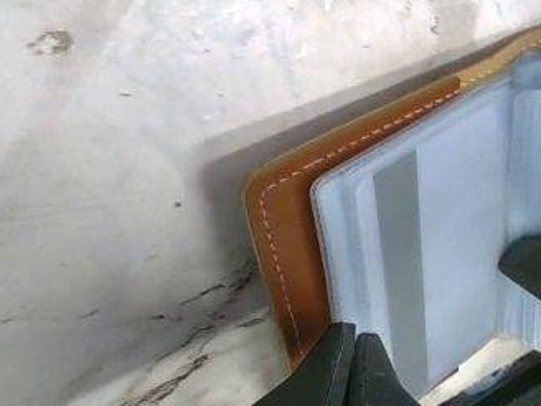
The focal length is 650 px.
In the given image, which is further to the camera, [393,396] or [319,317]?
[319,317]

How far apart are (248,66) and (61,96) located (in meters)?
0.034

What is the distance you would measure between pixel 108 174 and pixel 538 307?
136mm

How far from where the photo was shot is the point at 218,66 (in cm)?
12.6

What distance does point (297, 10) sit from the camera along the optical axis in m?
0.128

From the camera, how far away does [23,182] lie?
0.118 metres

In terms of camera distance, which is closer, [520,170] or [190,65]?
[190,65]

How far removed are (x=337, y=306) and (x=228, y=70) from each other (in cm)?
5.8

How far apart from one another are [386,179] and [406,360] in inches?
2.38

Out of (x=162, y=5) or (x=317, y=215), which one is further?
(x=317, y=215)

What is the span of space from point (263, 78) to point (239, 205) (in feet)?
0.090

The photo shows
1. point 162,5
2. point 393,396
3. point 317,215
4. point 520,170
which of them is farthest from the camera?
point 520,170

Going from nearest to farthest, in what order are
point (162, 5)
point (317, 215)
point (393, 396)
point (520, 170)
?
point (393, 396) < point (162, 5) < point (317, 215) < point (520, 170)

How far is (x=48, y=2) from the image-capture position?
0.355 ft

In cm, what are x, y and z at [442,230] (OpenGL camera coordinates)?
(4.4, -0.7, -16.1)

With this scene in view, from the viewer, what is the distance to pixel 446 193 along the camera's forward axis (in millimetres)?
156

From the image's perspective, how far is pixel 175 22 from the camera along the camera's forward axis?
118 millimetres

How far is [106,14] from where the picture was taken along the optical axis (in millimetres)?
113

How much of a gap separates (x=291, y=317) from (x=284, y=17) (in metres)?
0.065

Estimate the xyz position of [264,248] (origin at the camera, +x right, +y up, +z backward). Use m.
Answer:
(-0.001, -0.010, -0.136)

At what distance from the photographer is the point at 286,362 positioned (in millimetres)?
171

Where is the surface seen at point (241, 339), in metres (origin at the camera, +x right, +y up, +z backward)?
(-0.007, -0.033, -0.160)

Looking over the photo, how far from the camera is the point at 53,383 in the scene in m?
0.140
